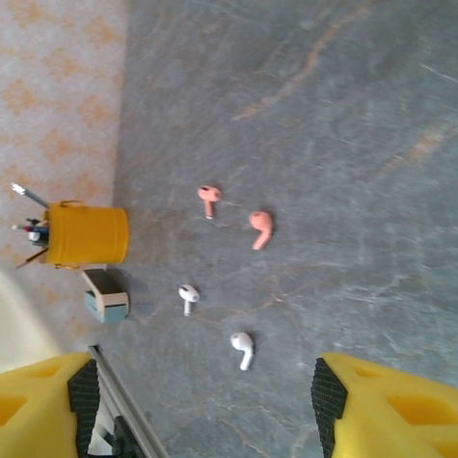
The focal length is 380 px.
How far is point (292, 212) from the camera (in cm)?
28.2
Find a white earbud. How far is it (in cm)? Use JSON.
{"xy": [242, 342], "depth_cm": 31.3}
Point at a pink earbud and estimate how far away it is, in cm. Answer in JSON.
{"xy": [261, 221], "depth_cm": 29.6}
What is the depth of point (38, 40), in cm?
64.1
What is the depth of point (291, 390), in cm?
27.6
